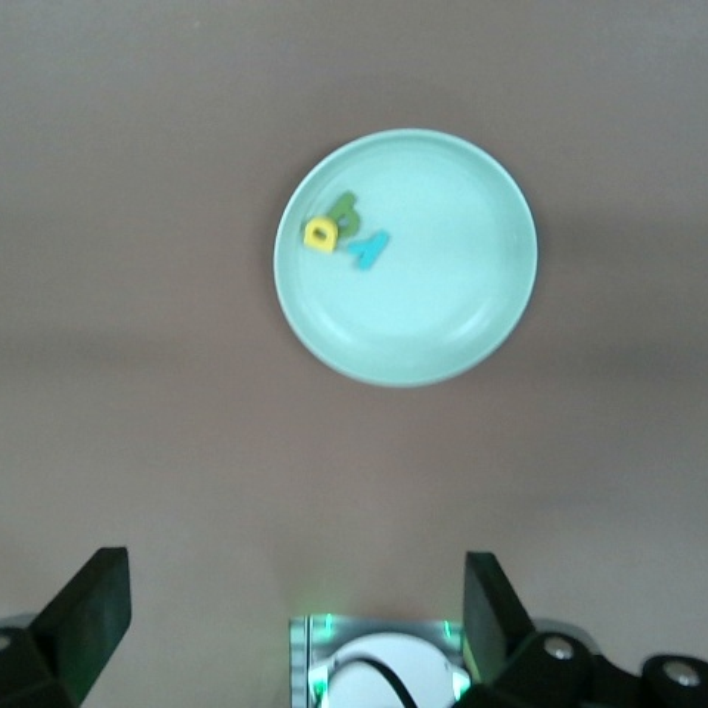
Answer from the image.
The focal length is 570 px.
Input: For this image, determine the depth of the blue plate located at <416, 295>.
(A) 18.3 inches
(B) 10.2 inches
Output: (A)
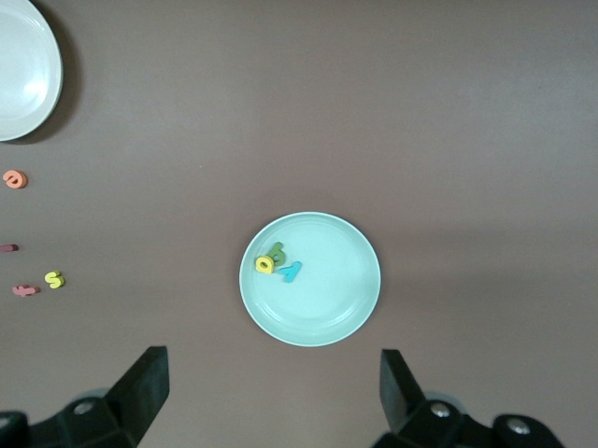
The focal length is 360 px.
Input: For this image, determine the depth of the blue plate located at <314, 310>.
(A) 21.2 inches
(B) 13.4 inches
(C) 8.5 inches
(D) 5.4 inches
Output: (A)
